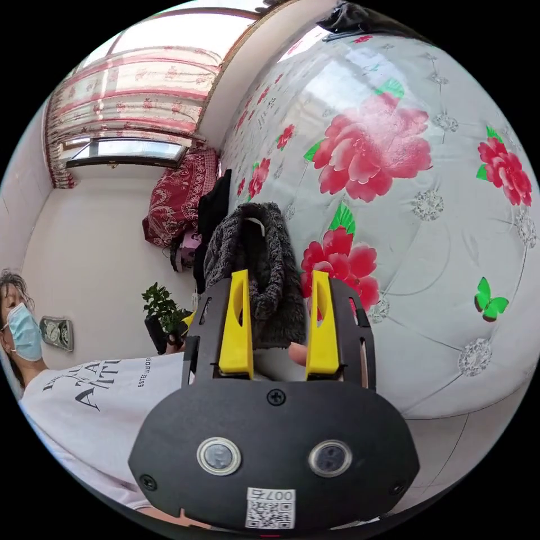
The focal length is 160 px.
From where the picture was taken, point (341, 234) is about seventeen centimetres away.
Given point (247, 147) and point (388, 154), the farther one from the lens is point (247, 147).
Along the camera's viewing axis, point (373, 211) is fourteen centimetres out.
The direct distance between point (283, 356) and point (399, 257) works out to twenty-three centimetres.
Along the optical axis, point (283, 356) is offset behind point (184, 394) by twenty-one centimetres.
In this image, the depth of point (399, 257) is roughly twelve centimetres.
